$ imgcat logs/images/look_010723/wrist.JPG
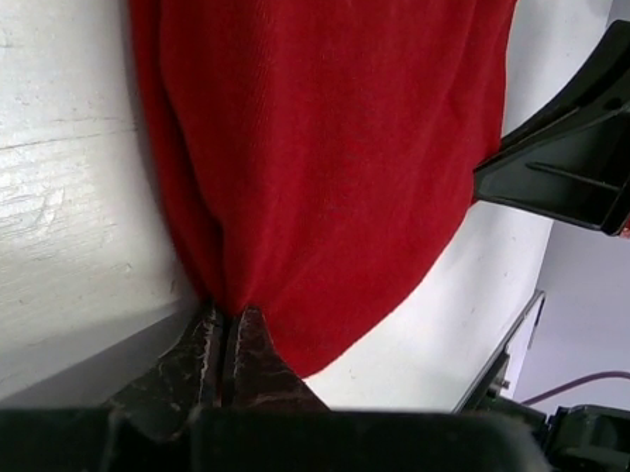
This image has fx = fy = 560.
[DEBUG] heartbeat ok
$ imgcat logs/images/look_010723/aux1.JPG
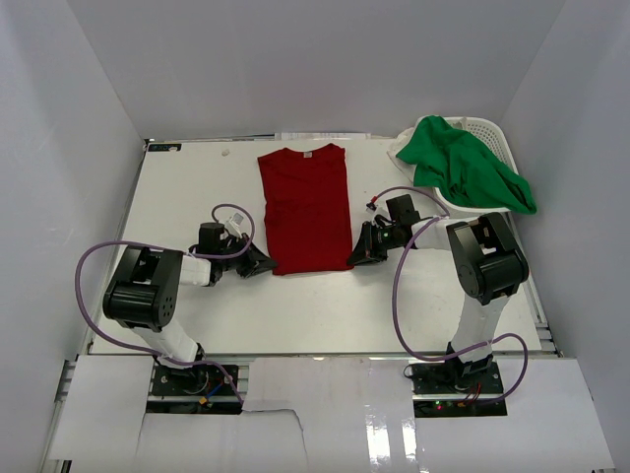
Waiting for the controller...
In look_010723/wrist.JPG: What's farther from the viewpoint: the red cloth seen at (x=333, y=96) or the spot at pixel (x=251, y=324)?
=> The red cloth seen at (x=333, y=96) is the farther one.
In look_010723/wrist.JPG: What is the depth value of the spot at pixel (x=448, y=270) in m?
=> It's about 0.355 m away.
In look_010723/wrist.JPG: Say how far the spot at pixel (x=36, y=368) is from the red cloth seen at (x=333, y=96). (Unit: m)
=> Close to 0.103 m.
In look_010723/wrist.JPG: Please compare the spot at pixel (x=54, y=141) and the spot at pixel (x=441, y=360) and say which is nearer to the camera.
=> The spot at pixel (x=54, y=141) is nearer the lens.
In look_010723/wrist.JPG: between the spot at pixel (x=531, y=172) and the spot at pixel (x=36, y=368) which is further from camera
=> The spot at pixel (x=531, y=172) sits farther back.
